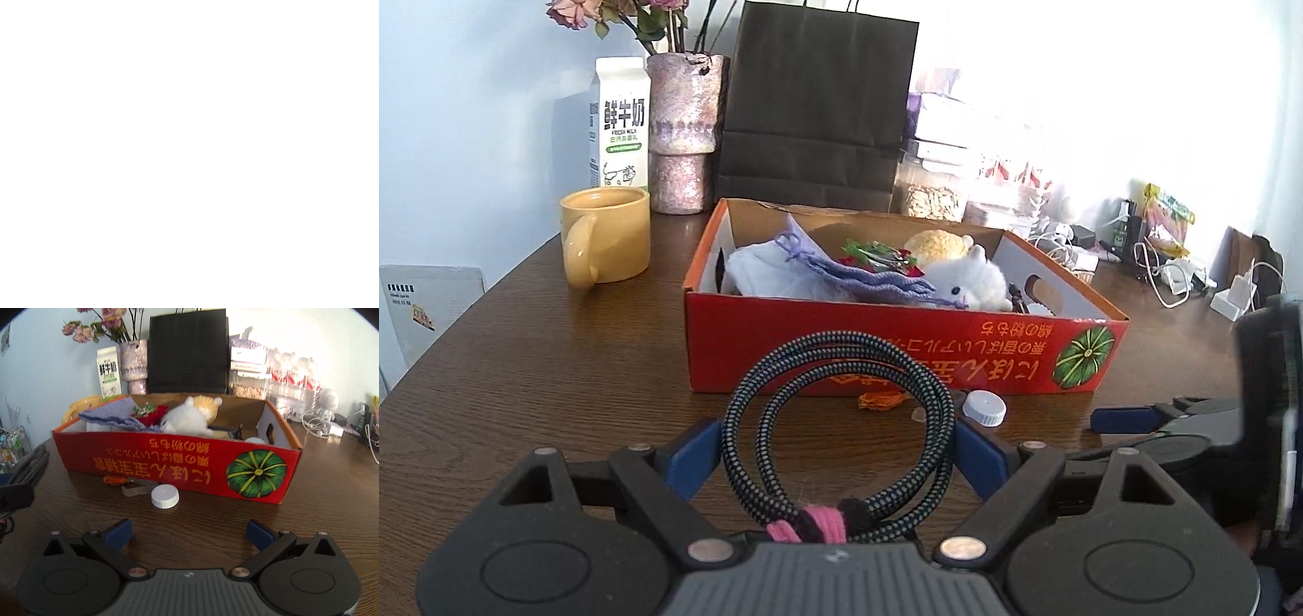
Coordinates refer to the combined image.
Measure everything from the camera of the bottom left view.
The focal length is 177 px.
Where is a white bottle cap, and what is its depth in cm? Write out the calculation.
Pixel: (164, 497)
Opposite edges: (150, 496), (179, 496)
Apparent size = 179 - 150 = 29 px
Real size ≈ 3.0 cm
Depth = focal length × real size / apparent size = 177 × 3.0 / 29 = 18.3 cm
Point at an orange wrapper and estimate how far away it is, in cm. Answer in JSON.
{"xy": [113, 479], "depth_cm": 20.6}
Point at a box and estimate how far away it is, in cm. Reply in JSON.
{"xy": [142, 460], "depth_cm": 18.7}
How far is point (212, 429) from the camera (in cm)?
28.3
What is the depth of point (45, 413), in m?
0.884
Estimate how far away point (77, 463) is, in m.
0.226
